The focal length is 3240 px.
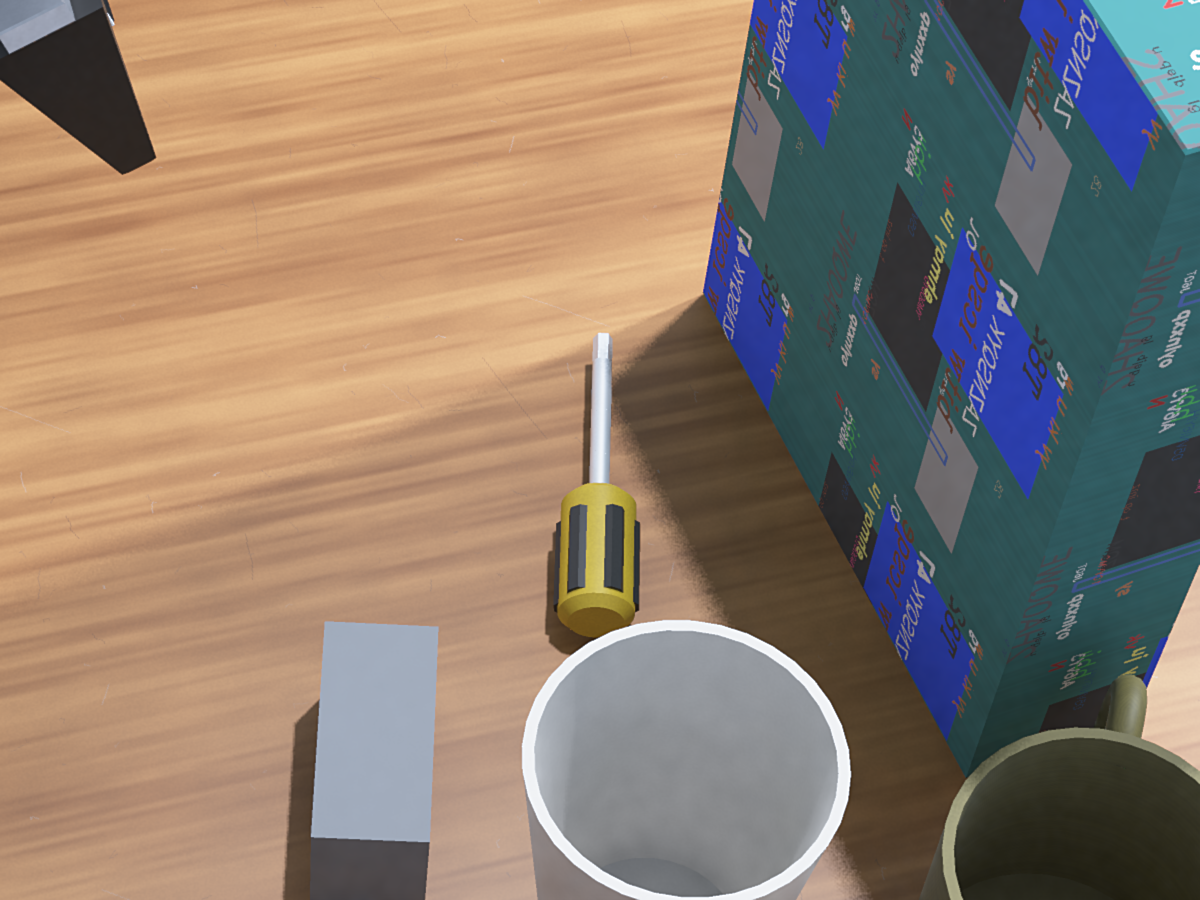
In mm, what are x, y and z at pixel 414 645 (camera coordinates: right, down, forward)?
(-52, 55, 907)

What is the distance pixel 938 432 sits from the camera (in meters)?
0.89

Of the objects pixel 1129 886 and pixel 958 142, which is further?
pixel 1129 886

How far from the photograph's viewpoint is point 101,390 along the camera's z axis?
1.00m

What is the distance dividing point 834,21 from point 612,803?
0.22m

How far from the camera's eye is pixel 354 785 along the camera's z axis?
88.0cm

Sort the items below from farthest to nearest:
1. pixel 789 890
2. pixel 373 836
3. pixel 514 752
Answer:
pixel 514 752, pixel 373 836, pixel 789 890

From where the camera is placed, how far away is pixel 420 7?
1100 mm

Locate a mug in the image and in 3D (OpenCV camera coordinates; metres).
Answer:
(1075, 816), at (0.131, 0.101, 0.895)

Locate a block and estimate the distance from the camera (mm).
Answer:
(374, 762), 885 mm

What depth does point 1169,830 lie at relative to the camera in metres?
0.88

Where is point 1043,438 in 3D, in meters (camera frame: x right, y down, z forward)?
(0.113, -0.003, 0.827)

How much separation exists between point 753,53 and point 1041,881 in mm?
252

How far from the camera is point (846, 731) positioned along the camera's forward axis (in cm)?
95.0

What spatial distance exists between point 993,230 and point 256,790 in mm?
270

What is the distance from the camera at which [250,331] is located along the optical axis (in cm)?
101.6

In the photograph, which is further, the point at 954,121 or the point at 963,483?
the point at 963,483

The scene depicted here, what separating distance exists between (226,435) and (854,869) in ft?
0.77

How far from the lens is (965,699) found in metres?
0.93
